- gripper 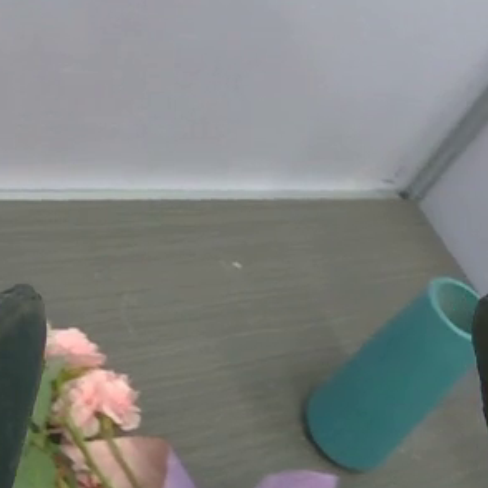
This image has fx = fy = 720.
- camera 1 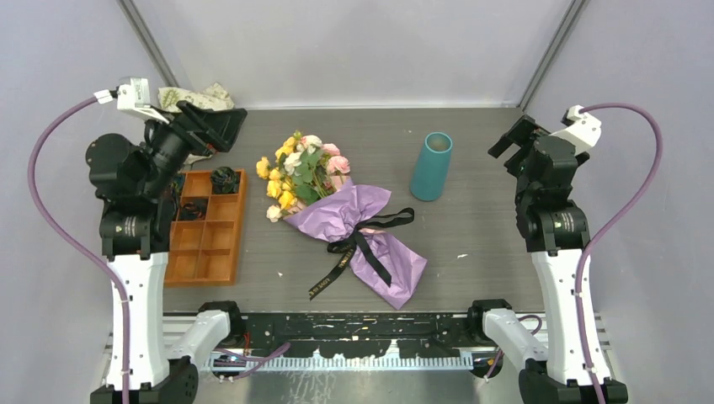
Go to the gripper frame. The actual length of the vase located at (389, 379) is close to 9 in.
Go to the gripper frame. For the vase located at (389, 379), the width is 3 in.
